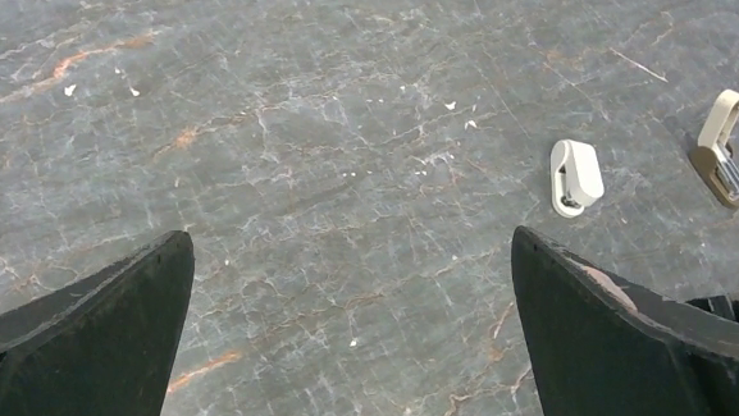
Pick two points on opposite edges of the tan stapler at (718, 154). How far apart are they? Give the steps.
Physical size ≈ 9.8 cm
Opposite edges: (716, 99), (720, 201)
Size in pixels = √((720 - 716)² + (201 - 99)²) = 102 px
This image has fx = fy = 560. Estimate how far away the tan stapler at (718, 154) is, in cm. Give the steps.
Depth = focal length · physical size / size in pixels = 560 · 9.8 / 102 = 53.8 cm
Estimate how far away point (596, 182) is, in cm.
45.0
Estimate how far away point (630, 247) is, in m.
0.476
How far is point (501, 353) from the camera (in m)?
0.410
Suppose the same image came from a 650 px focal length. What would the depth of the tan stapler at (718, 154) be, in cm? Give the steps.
Depth = focal length · physical size / size in pixels = 650 · 9.8 / 102 = 62.5 cm
